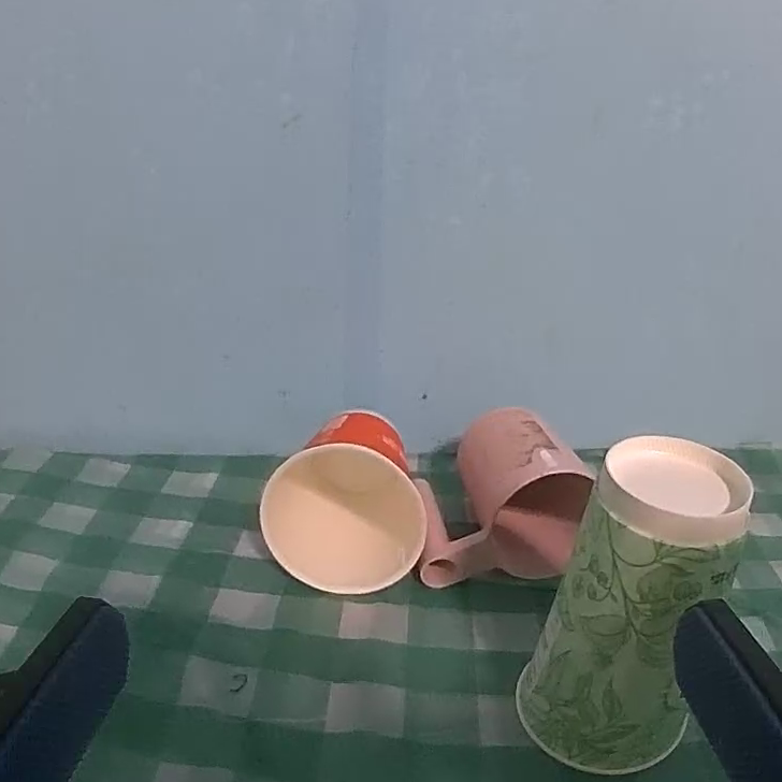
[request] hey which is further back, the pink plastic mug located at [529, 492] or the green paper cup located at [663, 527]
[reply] The pink plastic mug.
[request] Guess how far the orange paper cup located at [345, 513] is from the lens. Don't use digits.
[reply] Thirty-eight centimetres.
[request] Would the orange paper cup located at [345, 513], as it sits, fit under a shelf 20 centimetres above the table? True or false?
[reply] True.
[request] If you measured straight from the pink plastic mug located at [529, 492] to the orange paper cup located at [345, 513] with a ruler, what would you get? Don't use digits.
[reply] Twelve centimetres.
